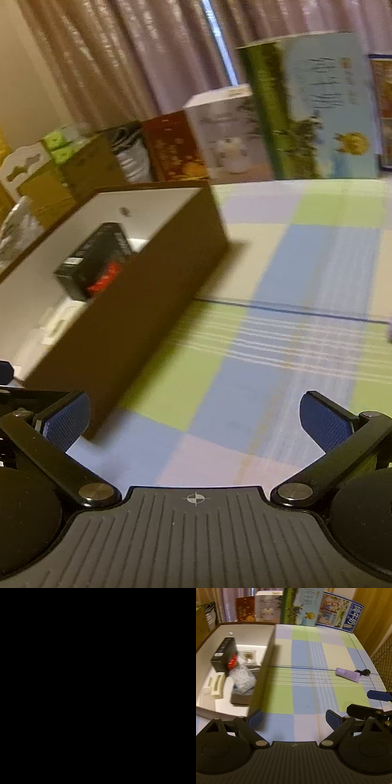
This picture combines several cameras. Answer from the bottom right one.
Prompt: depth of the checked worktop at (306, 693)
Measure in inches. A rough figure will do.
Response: About 14 in.

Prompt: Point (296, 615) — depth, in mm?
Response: About 518 mm.

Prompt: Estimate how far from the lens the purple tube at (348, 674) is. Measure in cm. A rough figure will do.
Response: About 40 cm.

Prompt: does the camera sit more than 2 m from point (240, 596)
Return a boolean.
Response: False

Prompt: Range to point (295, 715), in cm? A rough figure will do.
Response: About 31 cm.

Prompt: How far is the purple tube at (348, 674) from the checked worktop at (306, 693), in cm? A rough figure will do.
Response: About 19 cm.

